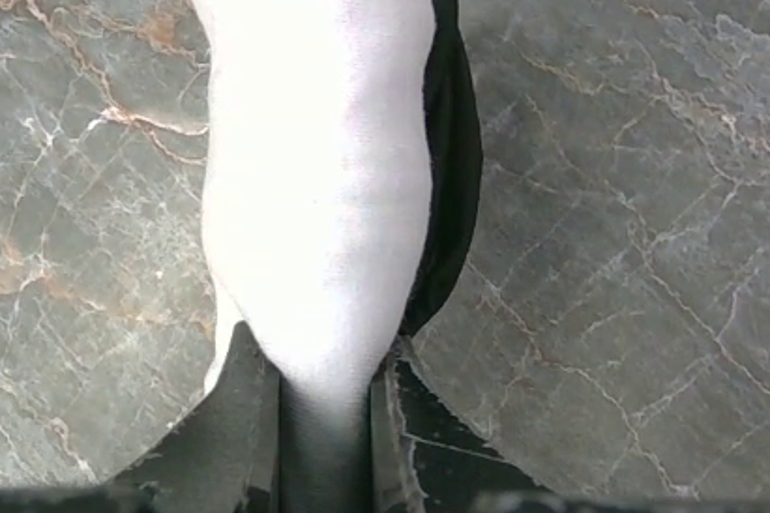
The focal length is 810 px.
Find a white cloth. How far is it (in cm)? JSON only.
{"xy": [315, 17], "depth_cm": 11.4}
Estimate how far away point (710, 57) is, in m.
0.20
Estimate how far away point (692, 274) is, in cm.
20.2
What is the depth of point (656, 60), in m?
0.21
